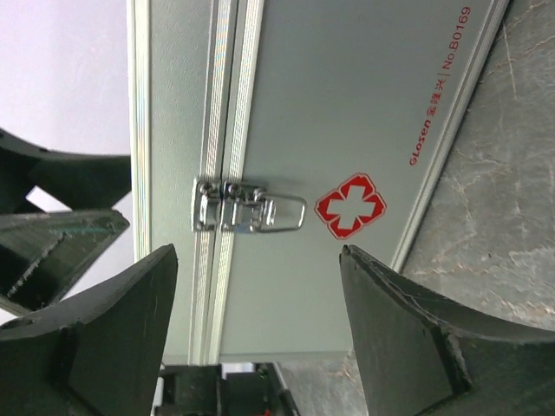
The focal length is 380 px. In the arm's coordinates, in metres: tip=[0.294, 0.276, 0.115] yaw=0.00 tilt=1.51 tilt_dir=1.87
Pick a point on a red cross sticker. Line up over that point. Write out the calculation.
Red cross sticker: at (351, 207)
Spot straight below the gripper: (482, 264)
Error right in the picture: about -0.029 m
Error up in the picture: about 0.035 m
Picture right, in the arm's axes = (cos(yaw), sin(yaw)) = (cos(0.00), sin(0.00)) = (1.000, 0.000)
Picture up, in the arm's axes = (-sin(yaw), cos(yaw)) = (0.000, 1.000)
Move = error right * picture right + error up * picture up = -0.029 * (1.000, 0.000) + 0.035 * (0.000, 1.000) = (-0.029, 0.035) m
Target = tip + move = (0.294, 0.276) + (-0.029, 0.035) = (0.265, 0.311) m
Distance to move = sqrt((-0.029)^2 + 0.035^2) = 0.045 m
Already lined up (within 0.02 m)? 0.045 >= 0.02, so no
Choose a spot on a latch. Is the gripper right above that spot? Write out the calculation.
Latch: at (234, 207)
Spot straight below the gripper: (482, 264)
Error right in the picture: about -0.025 m
Error up in the picture: about 0.028 m
Picture right, in the arm's axes = (cos(yaw), sin(yaw)) = (cos(0.00), sin(0.00)) = (1.000, 0.000)
Picture up, in the arm's axes = (-sin(yaw), cos(yaw)) = (0.000, 1.000)
Move = error right * picture right + error up * picture up = -0.025 * (1.000, 0.000) + 0.028 * (0.000, 1.000) = (-0.025, 0.028) m
Target = tip + move = (0.294, 0.276) + (-0.025, 0.028) = (0.269, 0.304) m
Distance to move = sqrt((-0.025)^2 + 0.028^2) = 0.038 m
Lined up (within 0.02 m)? 0.038 >= 0.02, so no
